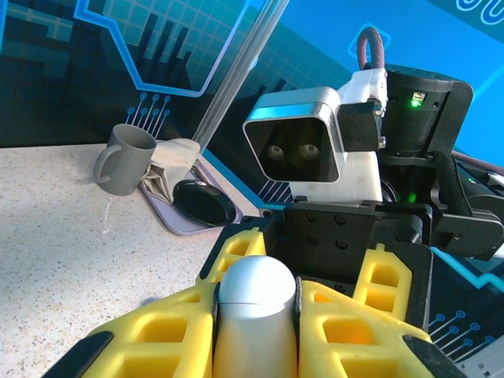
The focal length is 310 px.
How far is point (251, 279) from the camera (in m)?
0.08
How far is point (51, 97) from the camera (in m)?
0.54
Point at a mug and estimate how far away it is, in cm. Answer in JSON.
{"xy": [121, 164], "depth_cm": 54.5}
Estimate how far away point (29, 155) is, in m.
0.54
